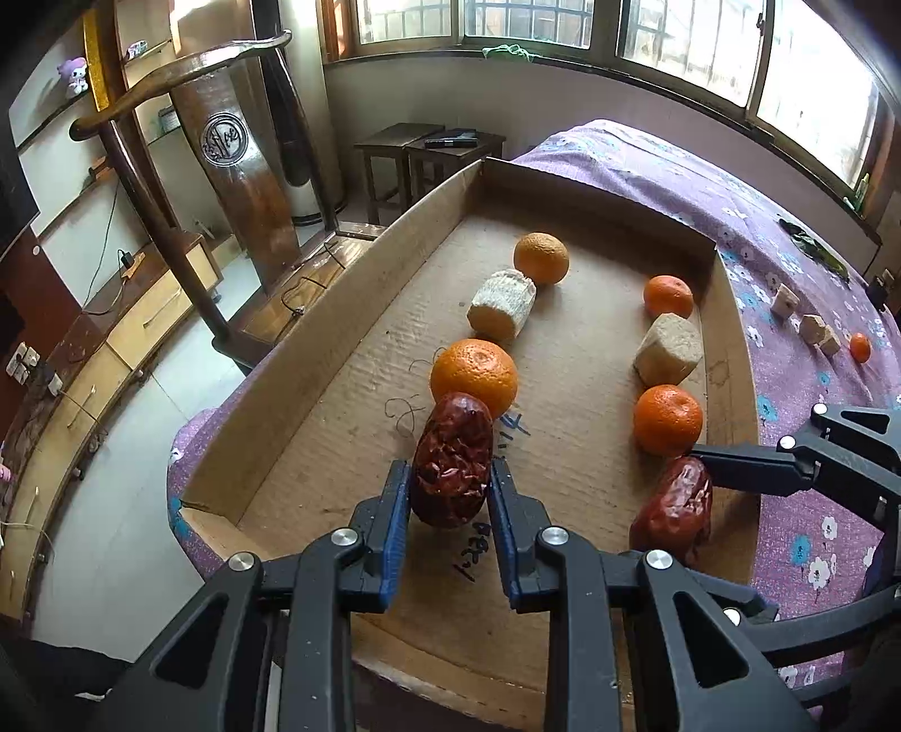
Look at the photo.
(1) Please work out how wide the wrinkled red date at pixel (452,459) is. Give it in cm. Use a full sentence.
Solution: The true width of the wrinkled red date at pixel (452,459) is 2.5 cm.
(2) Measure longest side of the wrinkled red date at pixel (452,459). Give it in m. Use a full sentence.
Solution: At full length, the wrinkled red date at pixel (452,459) measures close to 0.045 m.
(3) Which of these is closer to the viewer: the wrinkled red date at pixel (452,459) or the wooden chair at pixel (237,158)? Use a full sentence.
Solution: Between the wrinkled red date at pixel (452,459) and the wooden chair at pixel (237,158), the one more in the foreground is the wrinkled red date.
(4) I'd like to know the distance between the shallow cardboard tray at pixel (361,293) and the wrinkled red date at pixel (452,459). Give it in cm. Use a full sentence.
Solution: The vector from the shallow cardboard tray at pixel (361,293) to the wrinkled red date at pixel (452,459) has a length of 10.3 cm.
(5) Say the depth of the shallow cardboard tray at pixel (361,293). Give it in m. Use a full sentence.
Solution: The shallow cardboard tray at pixel (361,293) appears at a camera distance of 0.167 m.
